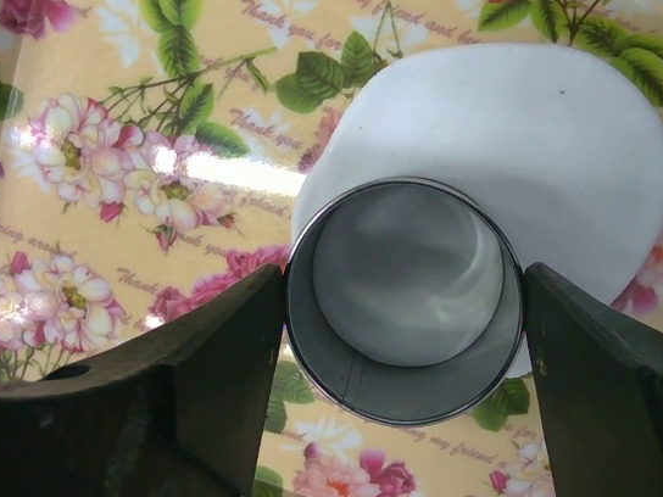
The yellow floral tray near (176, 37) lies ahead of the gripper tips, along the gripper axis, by 7.3 centimeters.
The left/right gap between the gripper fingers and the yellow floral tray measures 7.5 centimeters left.
